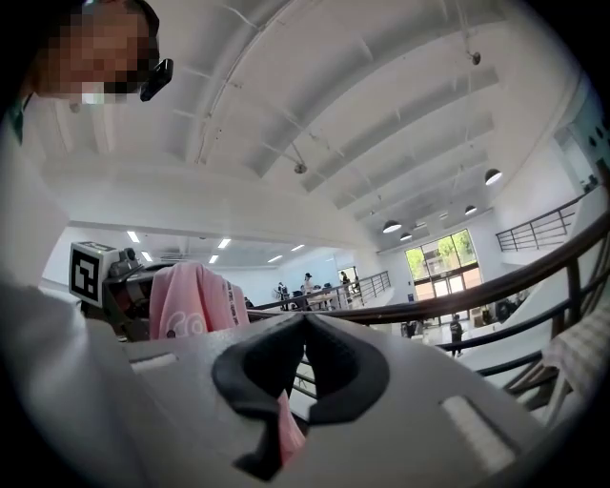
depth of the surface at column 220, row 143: 202.7 cm
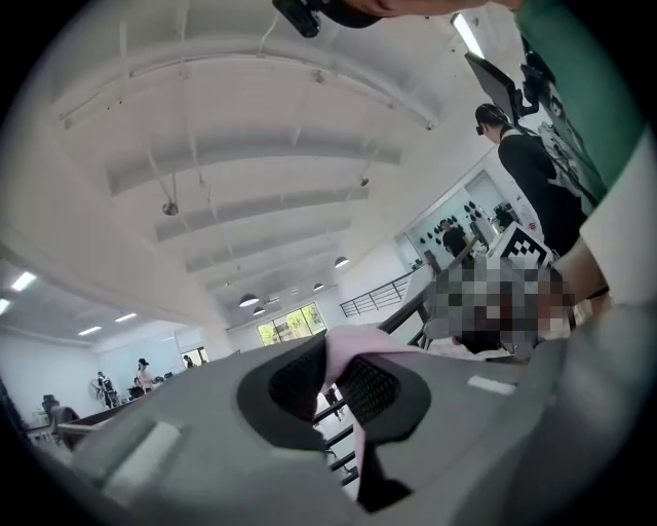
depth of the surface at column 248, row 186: 271.3 cm
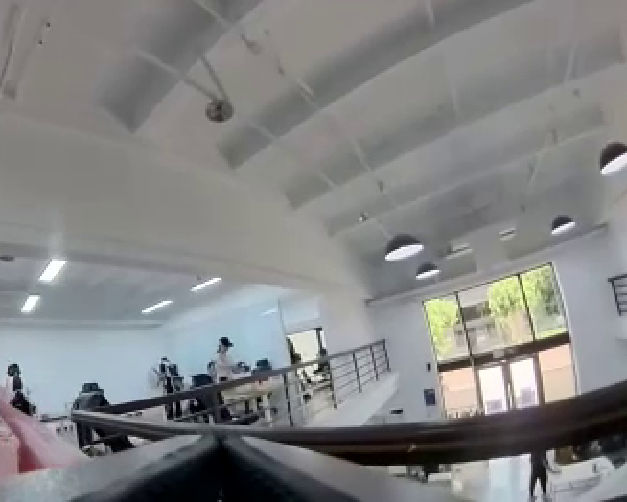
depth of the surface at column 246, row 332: 630.4 cm
